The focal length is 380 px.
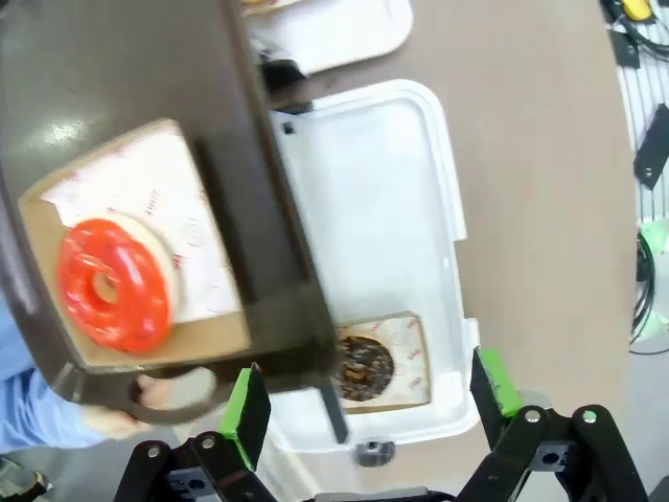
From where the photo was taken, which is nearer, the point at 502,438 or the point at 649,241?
the point at 502,438

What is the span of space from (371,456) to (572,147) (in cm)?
46.3

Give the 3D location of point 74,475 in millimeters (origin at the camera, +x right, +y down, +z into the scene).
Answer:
(-2188, 1850, 2270)

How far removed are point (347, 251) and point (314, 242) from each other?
0.040 meters

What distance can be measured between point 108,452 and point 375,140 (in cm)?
270.4

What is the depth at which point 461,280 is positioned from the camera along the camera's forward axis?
43.3 cm

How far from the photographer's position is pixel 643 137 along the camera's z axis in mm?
468

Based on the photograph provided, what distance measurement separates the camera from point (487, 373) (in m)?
0.117

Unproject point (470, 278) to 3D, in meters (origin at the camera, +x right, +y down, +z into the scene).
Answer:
(0.163, 0.027, 0.431)

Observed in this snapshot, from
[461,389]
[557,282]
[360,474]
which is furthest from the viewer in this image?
[360,474]

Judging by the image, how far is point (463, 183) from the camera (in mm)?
400

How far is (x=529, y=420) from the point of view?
8.9 centimetres

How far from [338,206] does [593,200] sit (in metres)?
0.314

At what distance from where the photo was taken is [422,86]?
35.1 centimetres

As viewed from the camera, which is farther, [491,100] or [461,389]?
[461,389]

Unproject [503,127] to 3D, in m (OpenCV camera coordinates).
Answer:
(0.188, -0.143, 0.375)

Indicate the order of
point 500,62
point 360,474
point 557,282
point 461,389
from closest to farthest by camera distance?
1. point 500,62
2. point 557,282
3. point 461,389
4. point 360,474

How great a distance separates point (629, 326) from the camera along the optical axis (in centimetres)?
42.3

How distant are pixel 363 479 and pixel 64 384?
18.75 inches

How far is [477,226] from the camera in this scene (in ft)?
1.352

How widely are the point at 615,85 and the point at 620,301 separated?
28.7 cm

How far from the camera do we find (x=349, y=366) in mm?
451

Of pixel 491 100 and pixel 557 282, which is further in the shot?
pixel 557 282
